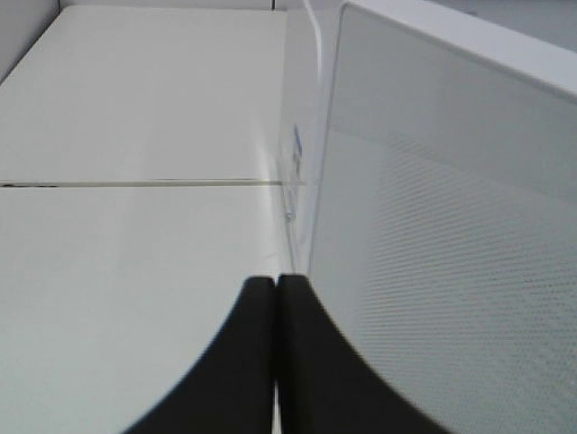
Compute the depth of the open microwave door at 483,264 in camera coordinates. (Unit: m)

0.216m

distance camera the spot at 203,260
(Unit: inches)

18.3in

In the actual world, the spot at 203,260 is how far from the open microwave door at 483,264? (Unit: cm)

28.8cm

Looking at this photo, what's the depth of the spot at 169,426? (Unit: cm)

6.9cm

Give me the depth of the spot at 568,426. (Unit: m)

0.204m

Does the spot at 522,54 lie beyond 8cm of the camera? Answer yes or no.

yes

